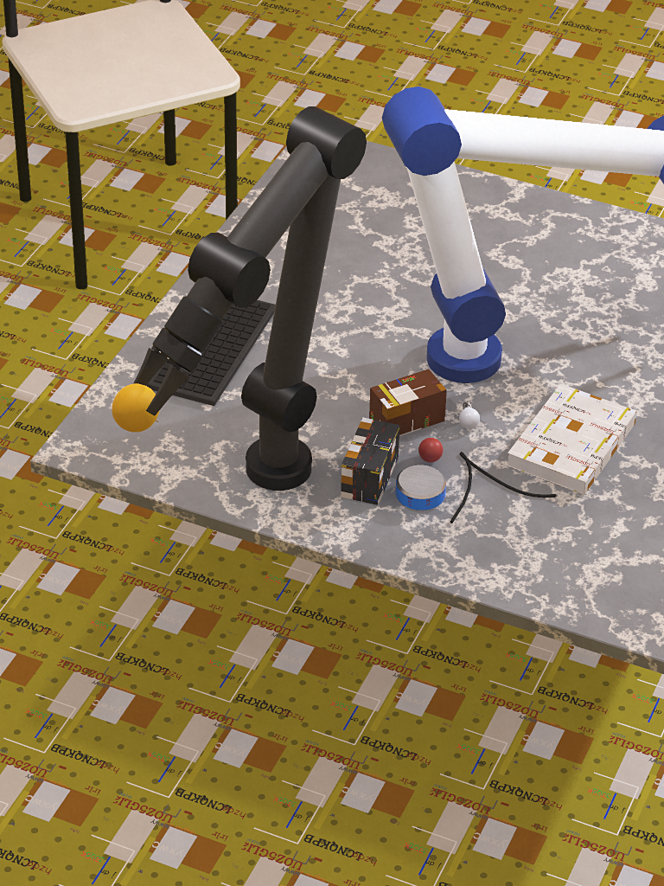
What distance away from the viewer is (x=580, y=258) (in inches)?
179.02

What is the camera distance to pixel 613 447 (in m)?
4.104

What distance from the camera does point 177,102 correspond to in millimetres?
5248

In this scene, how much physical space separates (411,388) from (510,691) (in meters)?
0.734

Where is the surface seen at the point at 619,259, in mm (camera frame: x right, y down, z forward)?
(553, -354, 4547)

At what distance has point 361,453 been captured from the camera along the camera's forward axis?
3.992 metres

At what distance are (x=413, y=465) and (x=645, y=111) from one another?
2320 mm

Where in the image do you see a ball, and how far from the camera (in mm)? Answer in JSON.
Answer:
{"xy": [430, 450], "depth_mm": 4065}

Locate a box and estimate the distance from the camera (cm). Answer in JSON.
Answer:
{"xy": [409, 401], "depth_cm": 410.3}

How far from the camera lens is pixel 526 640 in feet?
15.233

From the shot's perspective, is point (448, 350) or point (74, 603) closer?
point (448, 350)

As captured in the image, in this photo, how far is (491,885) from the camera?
4.188m

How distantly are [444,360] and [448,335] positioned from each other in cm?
4.6

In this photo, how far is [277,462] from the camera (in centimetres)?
401.8

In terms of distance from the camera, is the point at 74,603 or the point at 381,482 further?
the point at 74,603

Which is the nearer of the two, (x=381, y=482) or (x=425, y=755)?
(x=381, y=482)

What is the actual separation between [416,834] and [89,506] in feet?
3.549

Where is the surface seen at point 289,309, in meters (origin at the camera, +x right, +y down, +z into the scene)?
(-0.070, -0.217, 3.845)

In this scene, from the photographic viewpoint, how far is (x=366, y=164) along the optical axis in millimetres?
4772
